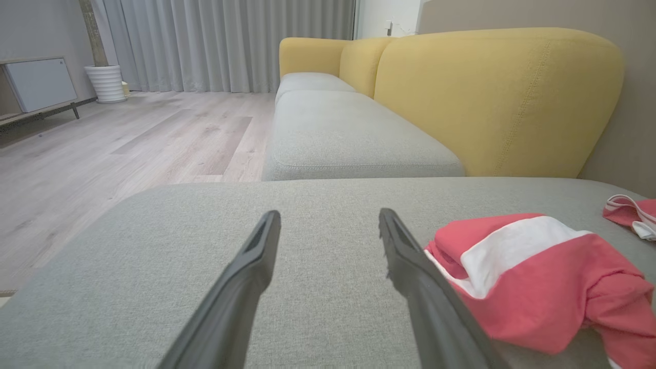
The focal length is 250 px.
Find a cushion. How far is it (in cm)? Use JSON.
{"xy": [340, 136], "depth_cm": 73.0}
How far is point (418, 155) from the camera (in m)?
0.682
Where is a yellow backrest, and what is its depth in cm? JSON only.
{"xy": [509, 91], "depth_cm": 60.1}
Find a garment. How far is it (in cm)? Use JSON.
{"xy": [543, 280], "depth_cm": 20.0}
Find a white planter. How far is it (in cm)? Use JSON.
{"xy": [105, 78], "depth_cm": 253.0}
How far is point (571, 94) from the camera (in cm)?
55.4
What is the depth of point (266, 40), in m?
3.241
